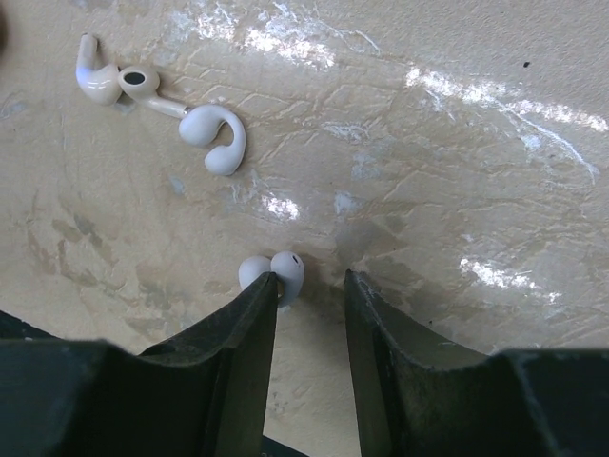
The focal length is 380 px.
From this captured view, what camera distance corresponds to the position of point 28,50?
17.5 centimetres

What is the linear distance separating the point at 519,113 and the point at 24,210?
23.6 centimetres

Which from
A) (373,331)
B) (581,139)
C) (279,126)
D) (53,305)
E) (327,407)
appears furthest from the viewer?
(53,305)

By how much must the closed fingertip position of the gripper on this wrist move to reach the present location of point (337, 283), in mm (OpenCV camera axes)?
(12, 2, 5)

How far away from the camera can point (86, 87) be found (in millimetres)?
153

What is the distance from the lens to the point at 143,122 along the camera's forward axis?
165mm

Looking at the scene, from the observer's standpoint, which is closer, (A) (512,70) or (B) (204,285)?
(A) (512,70)

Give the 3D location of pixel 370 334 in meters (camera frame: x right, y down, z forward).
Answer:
(0.013, 0.023, 0.085)

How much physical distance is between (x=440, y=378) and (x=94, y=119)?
0.186 meters

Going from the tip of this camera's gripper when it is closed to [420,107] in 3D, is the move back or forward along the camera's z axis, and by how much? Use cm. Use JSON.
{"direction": "back", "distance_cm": 1.9}

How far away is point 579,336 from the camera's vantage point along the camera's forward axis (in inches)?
5.17

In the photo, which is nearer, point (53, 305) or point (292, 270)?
point (292, 270)

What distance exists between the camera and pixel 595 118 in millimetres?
116

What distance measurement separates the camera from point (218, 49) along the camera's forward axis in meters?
0.147

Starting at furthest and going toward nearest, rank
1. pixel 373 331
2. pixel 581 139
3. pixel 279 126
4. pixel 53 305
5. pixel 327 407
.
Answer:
pixel 53 305 > pixel 327 407 > pixel 279 126 > pixel 581 139 > pixel 373 331

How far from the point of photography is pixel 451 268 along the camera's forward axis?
140 millimetres

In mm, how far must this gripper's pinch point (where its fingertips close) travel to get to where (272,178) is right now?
43

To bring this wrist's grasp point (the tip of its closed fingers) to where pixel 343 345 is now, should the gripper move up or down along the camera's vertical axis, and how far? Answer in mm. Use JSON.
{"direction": "down", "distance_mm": 29}

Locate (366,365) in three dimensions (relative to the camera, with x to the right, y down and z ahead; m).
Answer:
(0.013, 0.030, 0.085)

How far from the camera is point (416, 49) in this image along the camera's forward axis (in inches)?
5.00

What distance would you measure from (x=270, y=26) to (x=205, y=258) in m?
0.100

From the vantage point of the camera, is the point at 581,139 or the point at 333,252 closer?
the point at 581,139

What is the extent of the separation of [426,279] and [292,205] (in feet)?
0.197

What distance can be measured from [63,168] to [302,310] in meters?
0.138

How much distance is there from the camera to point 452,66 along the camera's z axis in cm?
12.5

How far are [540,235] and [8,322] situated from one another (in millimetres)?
283

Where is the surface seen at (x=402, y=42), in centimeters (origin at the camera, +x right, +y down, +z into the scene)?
(3.1, -6.6, 12.8)
